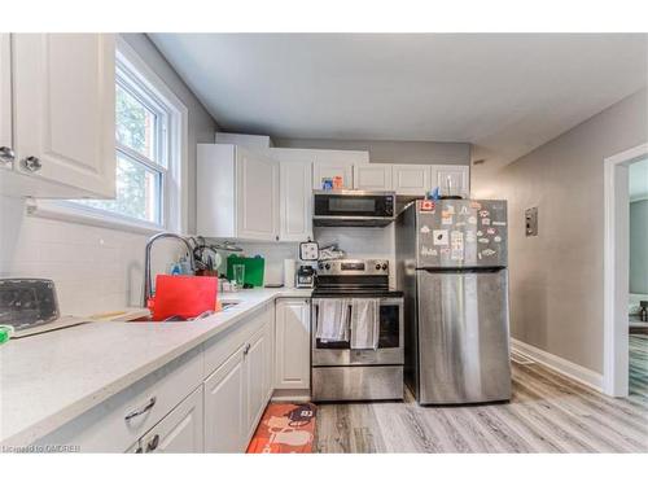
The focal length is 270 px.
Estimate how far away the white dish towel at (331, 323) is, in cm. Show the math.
Endpoints: (331, 298), (331, 342)
True size ≈ 34.4 cm
Size in pixels = 342 - 298 = 44 px
Depth = focal length × true size / size in pixels = 270 × 34.4 / 44 = 211.1 cm
